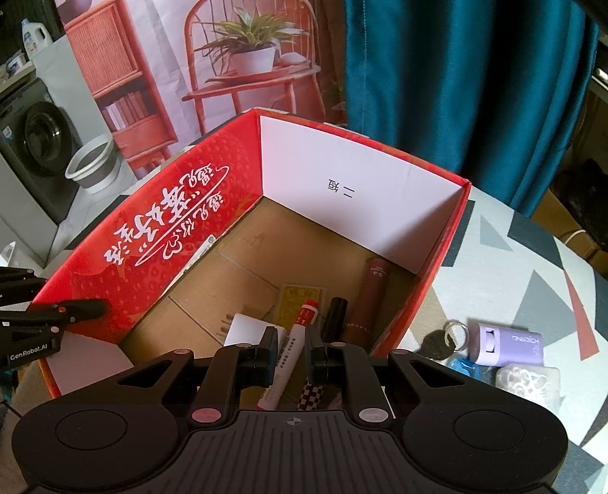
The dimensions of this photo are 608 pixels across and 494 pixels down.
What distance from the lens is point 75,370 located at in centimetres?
16.6

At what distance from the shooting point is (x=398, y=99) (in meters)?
0.373

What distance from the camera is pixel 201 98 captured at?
809mm

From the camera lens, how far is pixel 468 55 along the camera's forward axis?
0.231m

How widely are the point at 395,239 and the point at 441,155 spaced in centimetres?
24.3

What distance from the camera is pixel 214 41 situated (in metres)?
0.655

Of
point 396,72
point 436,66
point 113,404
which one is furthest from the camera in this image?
point 396,72

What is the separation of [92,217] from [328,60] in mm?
1406

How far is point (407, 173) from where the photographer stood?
0.213 metres

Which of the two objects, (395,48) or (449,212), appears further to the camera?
(395,48)

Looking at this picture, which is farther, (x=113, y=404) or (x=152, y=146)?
(x=152, y=146)

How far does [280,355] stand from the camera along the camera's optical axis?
9.11 inches

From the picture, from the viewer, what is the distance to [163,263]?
0.275m

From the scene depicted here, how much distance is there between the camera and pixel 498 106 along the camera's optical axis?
11.22 inches

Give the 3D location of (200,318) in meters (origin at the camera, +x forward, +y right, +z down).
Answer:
(0.280, -0.093, 0.055)

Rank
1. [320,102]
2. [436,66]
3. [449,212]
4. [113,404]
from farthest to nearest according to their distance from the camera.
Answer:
[320,102] → [436,66] → [449,212] → [113,404]

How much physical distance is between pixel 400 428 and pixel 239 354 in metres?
0.057

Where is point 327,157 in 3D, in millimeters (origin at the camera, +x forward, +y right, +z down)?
(256, 36, -102)

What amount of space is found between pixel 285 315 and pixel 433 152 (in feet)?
1.156

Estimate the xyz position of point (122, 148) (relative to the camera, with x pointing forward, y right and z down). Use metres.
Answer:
(0.833, -0.602, -0.422)

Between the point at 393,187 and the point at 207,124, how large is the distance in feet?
2.888

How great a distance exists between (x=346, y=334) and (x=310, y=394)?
0.194 feet
